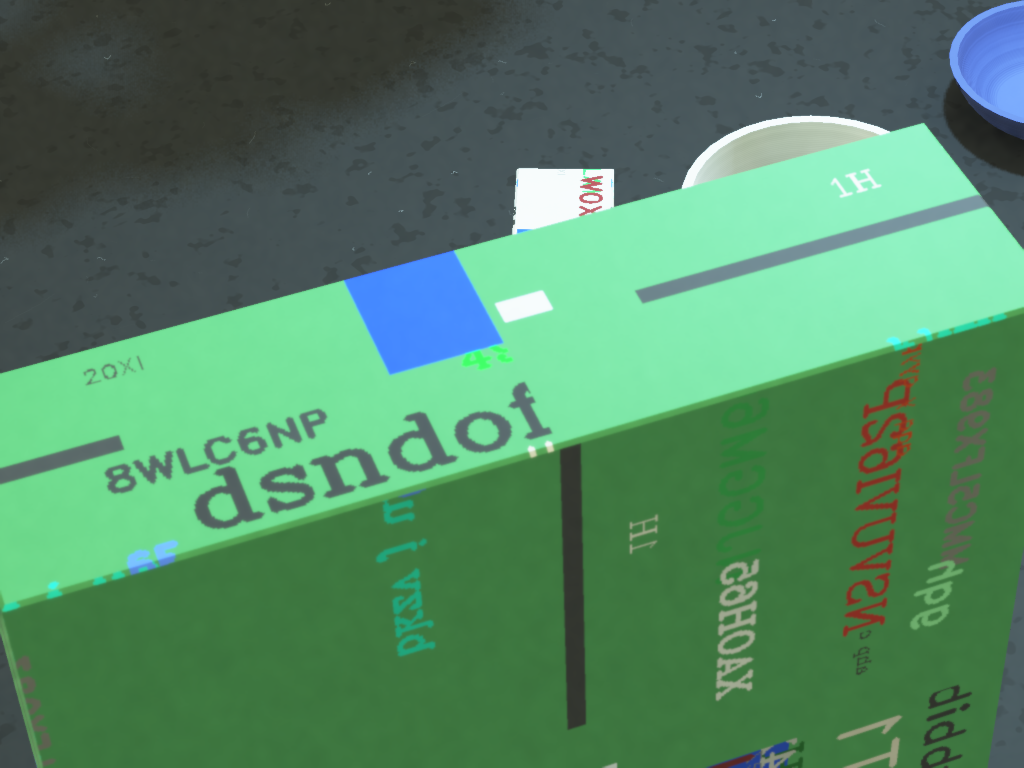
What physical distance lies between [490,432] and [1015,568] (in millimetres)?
132

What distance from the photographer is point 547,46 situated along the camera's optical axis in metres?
1.00

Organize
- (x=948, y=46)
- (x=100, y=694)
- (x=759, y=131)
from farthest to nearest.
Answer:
(x=948, y=46) > (x=759, y=131) > (x=100, y=694)

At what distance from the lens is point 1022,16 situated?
976 mm

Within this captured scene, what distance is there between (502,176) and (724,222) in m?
0.47

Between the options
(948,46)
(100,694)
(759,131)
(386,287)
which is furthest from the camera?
(948,46)

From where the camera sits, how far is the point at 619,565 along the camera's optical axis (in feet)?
1.55

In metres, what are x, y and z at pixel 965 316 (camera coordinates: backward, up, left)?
(-0.464, 0.012, -0.083)

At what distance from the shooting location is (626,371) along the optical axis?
45.7 centimetres

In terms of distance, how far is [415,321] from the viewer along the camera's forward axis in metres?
0.47

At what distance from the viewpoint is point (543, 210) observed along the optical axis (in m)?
0.81

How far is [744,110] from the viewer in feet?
3.19

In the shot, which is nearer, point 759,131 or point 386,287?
point 386,287

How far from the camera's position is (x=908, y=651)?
0.53 metres

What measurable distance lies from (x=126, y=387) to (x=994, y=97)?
22.67 inches

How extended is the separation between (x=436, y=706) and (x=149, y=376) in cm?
8.3

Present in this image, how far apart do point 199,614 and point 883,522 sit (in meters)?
0.14

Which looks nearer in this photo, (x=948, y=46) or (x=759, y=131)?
(x=759, y=131)

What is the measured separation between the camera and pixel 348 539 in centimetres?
44.1

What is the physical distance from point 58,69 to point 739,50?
268 mm

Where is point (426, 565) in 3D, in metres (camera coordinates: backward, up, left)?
(-0.453, -0.032, 0.015)

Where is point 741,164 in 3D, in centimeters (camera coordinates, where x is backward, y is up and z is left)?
(-81.8, 7.0, -7.4)

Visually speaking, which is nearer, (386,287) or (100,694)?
(100,694)
